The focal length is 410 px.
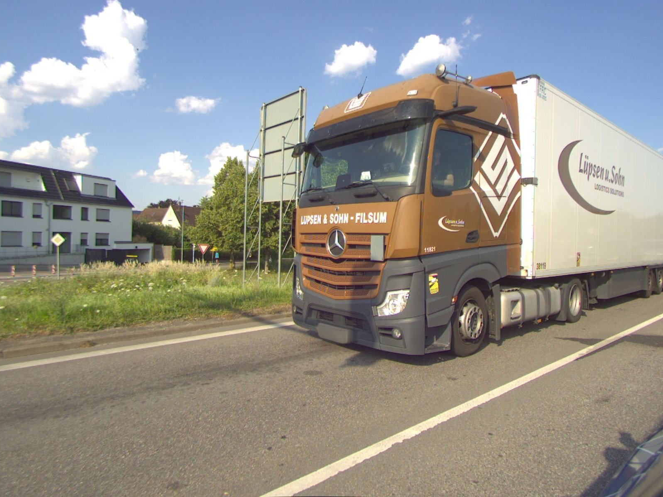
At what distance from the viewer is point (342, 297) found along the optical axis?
536 cm

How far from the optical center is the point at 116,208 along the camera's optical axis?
52110 mm

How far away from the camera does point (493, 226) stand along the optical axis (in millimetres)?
5690

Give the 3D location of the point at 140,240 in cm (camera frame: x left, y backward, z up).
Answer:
(2698, -5720, 110)

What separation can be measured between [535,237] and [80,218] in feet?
173

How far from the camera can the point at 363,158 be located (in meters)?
7.14

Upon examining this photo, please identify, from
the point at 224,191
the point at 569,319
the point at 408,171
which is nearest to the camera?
the point at 408,171

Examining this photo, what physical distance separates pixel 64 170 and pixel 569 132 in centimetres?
5379

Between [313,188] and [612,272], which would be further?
[612,272]

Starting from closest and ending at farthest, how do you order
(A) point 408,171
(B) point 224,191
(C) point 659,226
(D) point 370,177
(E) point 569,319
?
(A) point 408,171
(D) point 370,177
(E) point 569,319
(C) point 659,226
(B) point 224,191

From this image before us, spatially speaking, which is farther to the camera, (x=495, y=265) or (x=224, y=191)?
(x=224, y=191)

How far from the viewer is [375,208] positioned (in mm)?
4991

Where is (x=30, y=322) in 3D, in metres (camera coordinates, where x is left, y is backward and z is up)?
(4.58, -6.13, -1.09)

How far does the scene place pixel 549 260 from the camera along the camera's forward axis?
6.82m

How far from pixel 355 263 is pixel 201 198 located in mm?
35986

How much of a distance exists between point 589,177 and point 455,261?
4.67 metres

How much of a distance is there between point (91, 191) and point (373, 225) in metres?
53.5

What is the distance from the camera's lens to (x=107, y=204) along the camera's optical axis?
5074cm

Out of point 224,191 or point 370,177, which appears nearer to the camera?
point 370,177

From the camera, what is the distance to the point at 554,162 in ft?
22.3

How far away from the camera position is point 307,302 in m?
5.97

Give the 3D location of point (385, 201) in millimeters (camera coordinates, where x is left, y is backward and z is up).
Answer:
(-647, -4903, 538)

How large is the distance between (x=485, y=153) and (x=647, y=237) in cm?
811
